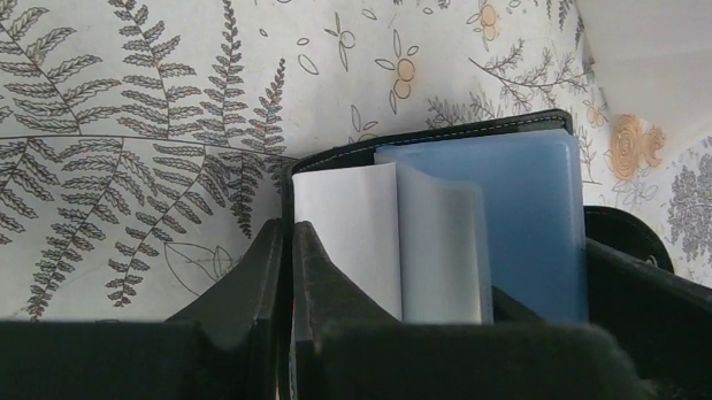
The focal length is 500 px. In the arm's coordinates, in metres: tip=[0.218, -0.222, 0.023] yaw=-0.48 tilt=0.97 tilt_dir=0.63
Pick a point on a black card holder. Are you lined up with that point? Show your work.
Black card holder: pixel (679, 347)
Where the gripper would land if lowered straight down: (257, 222)
Gap right in the picture ~ 0.099 m
Gap up in the picture ~ -0.036 m
Picture right, in the arm's axes = (cos(yaw), sin(yaw)) = (cos(-0.48), sin(-0.48)) = (0.887, -0.462)
Picture up, in the arm's axes = (-sin(yaw), cos(yaw)) = (0.462, 0.887)
Move = gap right * picture right + gap up * picture up = 0.099 * (0.887, -0.462) + (-0.036) * (0.462, 0.887) = (0.071, -0.078) m
New position = tip + move = (0.218, -0.222) + (0.071, -0.078) = (0.289, -0.300) m
Distance to move = sqrt(0.071**2 + (-0.078)**2) = 0.105 m
Lined up (within 0.02 m)? 0.105 >= 0.02, so no
